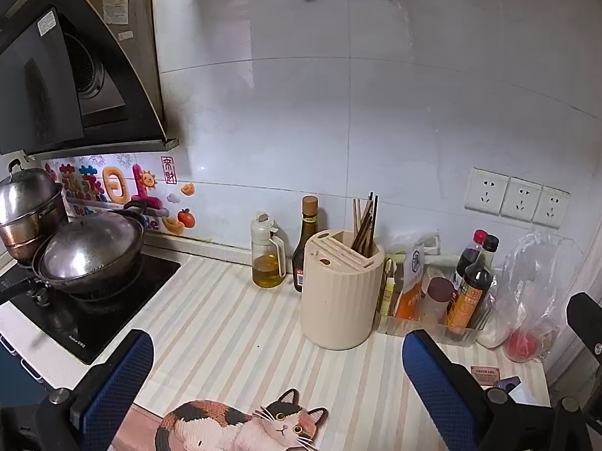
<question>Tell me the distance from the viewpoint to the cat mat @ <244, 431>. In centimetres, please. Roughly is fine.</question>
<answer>43</answer>
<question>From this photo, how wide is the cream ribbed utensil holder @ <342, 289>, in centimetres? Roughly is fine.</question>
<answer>14</answer>
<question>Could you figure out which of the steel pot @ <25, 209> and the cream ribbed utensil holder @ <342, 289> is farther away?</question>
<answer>steel pot</answer>
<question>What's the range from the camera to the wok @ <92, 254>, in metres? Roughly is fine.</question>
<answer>0.61</answer>
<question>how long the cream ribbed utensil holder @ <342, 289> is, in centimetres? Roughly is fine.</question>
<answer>24</answer>
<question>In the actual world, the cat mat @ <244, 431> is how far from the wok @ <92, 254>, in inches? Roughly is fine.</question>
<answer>20</answer>
